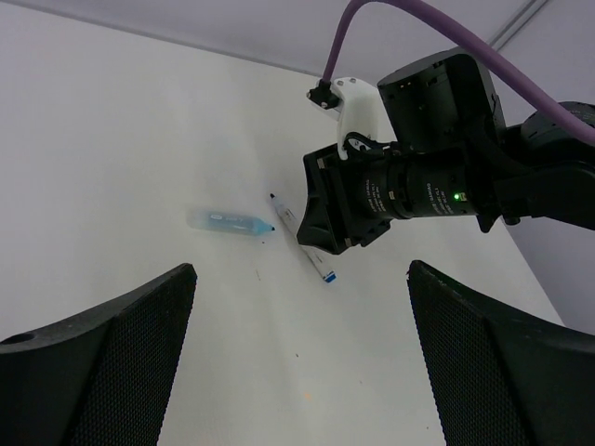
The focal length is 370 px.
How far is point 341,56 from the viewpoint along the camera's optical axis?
73.0 centimetres

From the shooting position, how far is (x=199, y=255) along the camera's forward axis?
398 mm

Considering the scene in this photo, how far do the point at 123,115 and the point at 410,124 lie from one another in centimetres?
36.3

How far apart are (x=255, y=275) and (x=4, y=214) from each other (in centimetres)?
24.5

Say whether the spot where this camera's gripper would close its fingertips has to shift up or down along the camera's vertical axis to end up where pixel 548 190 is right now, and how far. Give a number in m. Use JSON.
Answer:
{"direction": "up", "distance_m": 0.039}

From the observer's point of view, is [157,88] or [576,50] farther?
[576,50]

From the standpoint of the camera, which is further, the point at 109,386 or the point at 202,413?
the point at 202,413

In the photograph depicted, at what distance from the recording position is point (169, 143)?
46.0 centimetres

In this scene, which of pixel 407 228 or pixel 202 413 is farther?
pixel 407 228

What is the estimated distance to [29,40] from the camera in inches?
17.43

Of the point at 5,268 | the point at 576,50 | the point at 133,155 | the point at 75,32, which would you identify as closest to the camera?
the point at 5,268

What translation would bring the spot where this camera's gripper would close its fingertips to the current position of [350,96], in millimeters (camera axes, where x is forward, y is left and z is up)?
(160, -43, 128)

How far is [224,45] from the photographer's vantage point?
2.066 ft

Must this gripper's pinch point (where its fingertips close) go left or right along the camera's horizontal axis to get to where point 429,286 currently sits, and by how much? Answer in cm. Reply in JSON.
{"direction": "right", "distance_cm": 4.5}

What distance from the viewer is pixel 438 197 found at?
0.271 meters

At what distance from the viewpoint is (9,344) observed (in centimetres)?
7.1

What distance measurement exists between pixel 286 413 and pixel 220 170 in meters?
0.297

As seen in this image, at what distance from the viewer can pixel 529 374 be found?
0.068m

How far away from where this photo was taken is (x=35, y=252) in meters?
0.324

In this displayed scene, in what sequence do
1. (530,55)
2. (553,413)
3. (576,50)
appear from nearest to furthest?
(553,413) < (576,50) < (530,55)

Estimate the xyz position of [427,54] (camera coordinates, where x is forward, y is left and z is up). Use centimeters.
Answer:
(78.8, -27.2, 37.1)

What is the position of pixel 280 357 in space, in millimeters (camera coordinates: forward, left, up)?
(380, 23, -139)

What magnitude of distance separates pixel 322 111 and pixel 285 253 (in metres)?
0.323

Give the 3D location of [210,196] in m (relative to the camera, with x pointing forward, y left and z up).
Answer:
(0.445, 0.112, 0.034)

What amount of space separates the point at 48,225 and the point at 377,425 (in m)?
0.391

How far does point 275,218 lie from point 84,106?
10.46 inches

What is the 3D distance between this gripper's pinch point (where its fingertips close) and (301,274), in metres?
0.303
